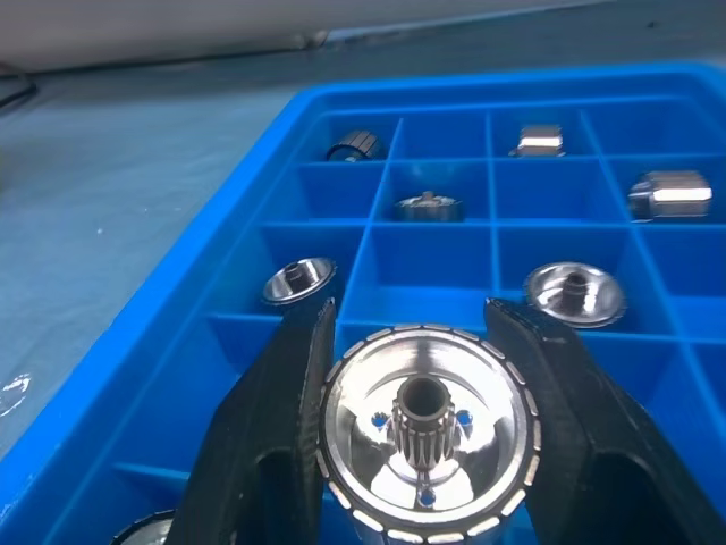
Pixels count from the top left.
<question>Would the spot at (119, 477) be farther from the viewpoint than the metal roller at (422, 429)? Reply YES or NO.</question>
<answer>YES</answer>
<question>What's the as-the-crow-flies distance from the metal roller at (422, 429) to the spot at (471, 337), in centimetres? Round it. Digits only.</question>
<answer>2</answer>
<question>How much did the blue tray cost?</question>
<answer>The photo doesn't show what the blue tray cost, so I can't tell.</answer>
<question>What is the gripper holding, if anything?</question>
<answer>It is holding a shiny round metal part with a ridged hollow post in its center.</answer>
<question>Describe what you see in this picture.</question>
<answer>Two black gripper fingers hold a shiny round metal part above a blue divided tray, where similar metal parts sit in some of the compartments.</answer>
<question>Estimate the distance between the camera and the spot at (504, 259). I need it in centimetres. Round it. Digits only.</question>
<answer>17</answer>
